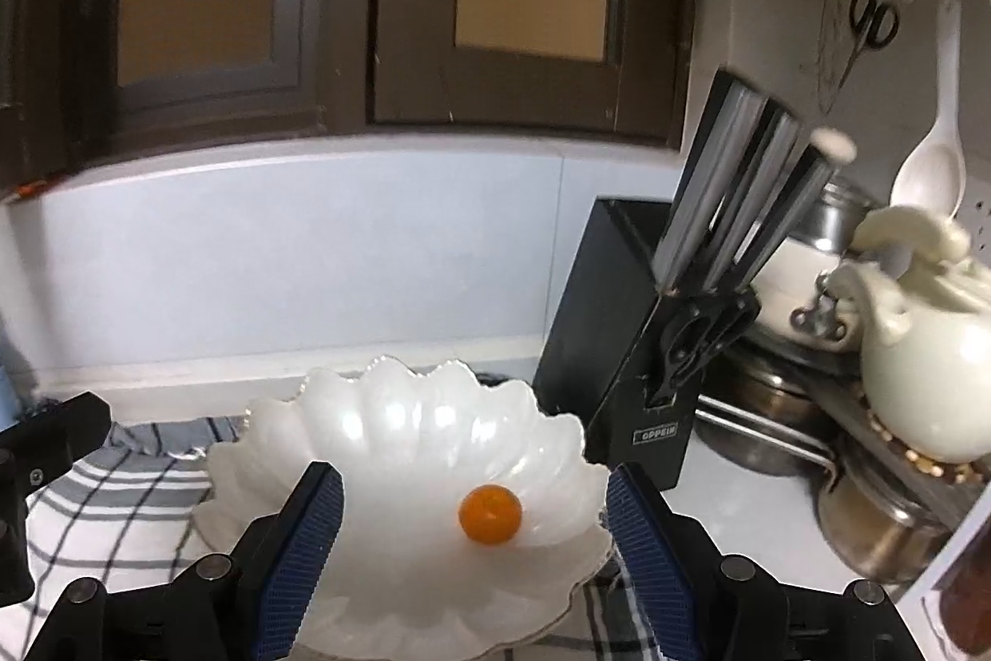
**Jaw opening for the small orange fruit? Round it.**
5 centimeters.

**Tell me: the small orange fruit or the counter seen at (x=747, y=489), which is nearer the camera?**
The small orange fruit.

**At what distance from the camera does the white scalloped bowl appear? Round it.**
42 centimeters.

